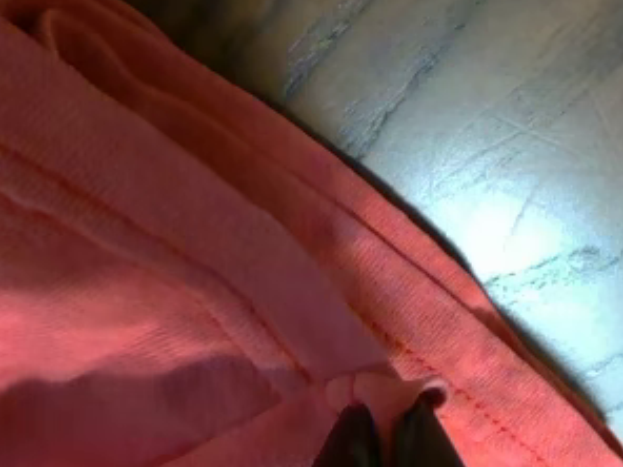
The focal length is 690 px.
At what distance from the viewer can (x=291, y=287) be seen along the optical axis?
0.113 metres

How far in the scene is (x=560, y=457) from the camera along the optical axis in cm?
14.9

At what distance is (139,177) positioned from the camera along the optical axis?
105 mm

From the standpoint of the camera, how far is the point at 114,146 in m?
0.102

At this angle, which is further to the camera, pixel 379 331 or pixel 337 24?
pixel 379 331

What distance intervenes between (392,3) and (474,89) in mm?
20

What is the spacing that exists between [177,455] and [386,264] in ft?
0.174

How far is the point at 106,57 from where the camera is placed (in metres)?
0.101

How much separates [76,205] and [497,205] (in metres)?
0.070

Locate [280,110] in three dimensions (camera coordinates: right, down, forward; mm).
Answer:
(-5, -20, 109)

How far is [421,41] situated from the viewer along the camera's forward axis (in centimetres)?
10.4

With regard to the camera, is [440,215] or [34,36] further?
[440,215]

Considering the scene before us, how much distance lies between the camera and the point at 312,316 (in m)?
0.114

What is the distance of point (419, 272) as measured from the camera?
123 mm

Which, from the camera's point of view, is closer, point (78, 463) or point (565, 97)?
point (565, 97)

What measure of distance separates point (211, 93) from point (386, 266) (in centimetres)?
4.3

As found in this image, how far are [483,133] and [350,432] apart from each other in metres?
0.056

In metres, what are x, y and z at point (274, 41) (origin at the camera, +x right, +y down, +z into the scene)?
(-0.005, -0.029, 0.104)

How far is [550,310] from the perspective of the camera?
13.3 cm

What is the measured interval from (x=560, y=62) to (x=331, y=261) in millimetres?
51

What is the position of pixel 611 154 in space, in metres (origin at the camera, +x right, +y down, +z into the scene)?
(0.053, -0.014, 0.116)
